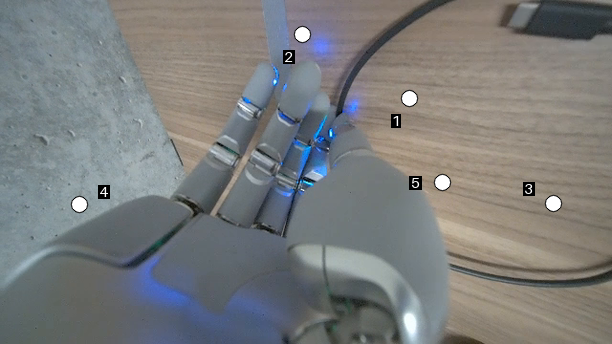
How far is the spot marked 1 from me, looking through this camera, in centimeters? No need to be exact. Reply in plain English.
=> From the viewpoint of this photo, the spot marked 1 is 13 centimetres away.
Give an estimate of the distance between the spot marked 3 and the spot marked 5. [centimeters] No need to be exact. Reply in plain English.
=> distance from the spot marked 3 to the spot marked 5 is roughly 5 centimetres
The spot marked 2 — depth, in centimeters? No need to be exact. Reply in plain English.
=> The spot marked 2 has a depth from the camera of 14 centimetres.
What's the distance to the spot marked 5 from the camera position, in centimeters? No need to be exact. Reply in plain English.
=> The camera depth at the spot marked 5 is 14 centimetres.
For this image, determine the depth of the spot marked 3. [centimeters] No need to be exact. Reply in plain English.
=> In camera coordinates, the spot marked 3 has a depth of 12 centimetres.
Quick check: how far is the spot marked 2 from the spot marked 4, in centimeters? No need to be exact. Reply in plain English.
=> Going straight from the spot marked 2 to the spot marked 4 covers 31 centimetres.
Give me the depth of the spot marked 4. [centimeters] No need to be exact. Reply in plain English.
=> In this image, the depth of the spot marked 4 is roughly 25 centimetres.
